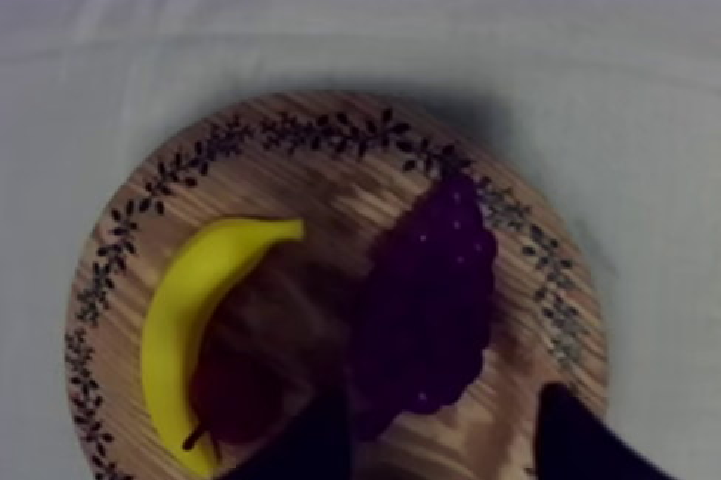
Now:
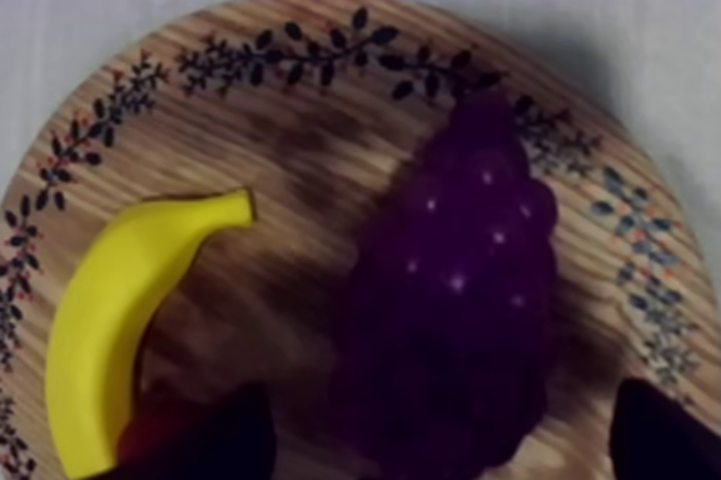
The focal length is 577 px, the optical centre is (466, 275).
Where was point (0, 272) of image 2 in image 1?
[101, 252]
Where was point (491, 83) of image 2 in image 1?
[464, 166]
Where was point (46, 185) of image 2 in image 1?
[150, 195]
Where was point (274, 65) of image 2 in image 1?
[327, 138]
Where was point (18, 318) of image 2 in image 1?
[110, 287]
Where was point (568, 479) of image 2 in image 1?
[496, 432]
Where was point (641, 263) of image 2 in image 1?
[551, 288]
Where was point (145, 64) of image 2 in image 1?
[237, 123]
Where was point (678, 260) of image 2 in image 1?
[576, 288]
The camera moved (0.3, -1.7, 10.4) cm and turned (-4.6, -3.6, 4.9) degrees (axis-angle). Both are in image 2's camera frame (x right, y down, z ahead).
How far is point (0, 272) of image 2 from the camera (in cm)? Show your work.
Match in image 1: (101, 252)
Lens distortion: too large to triangulate
Estimated depth ≈ 17.7 cm
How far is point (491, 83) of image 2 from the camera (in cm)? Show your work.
Match in image 1: (464, 166)
Lens distortion: too large to triangulate
Estimated depth ≈ 17.2 cm
